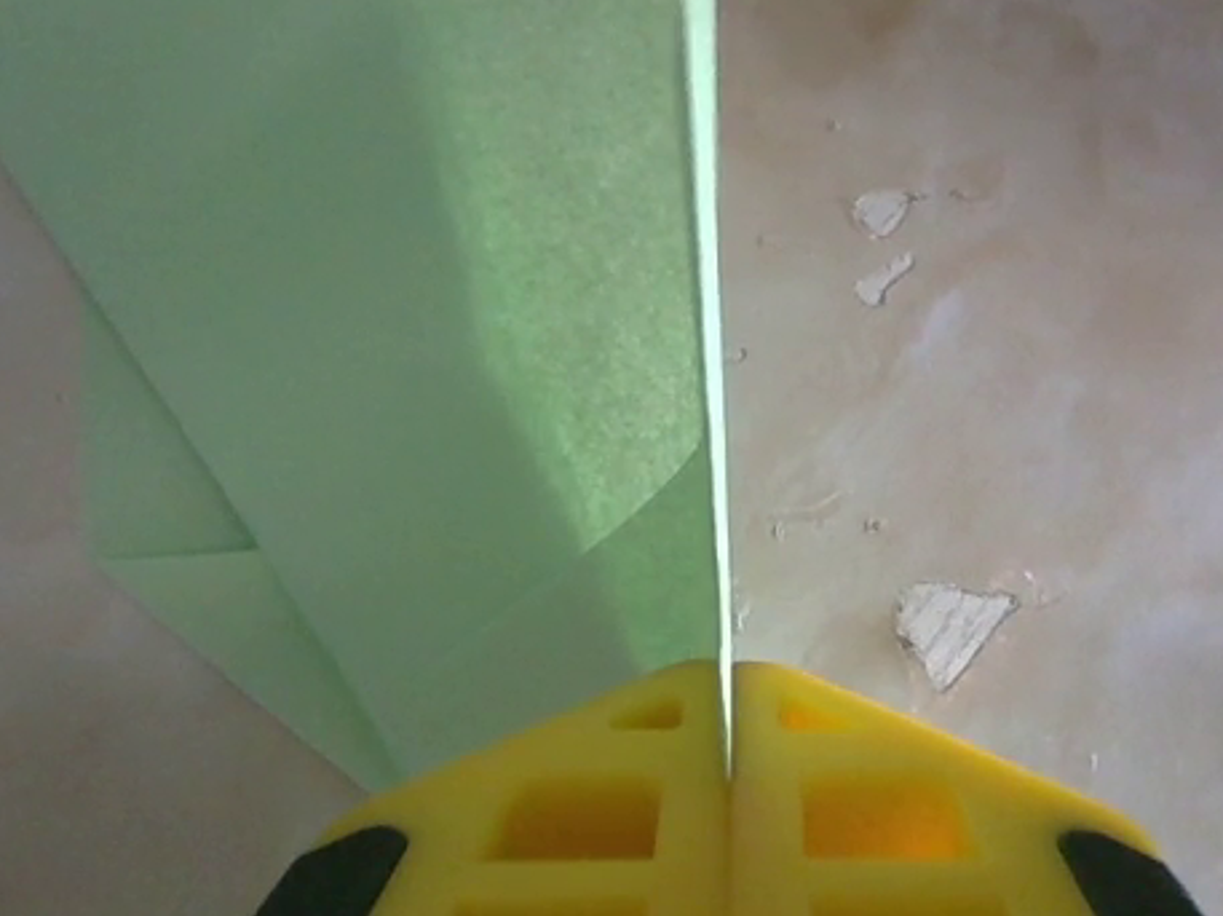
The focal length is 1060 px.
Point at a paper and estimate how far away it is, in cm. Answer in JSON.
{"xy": [338, 84], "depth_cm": 12.6}
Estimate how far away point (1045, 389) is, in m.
0.15
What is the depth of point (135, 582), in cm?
11.3
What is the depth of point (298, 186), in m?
0.12
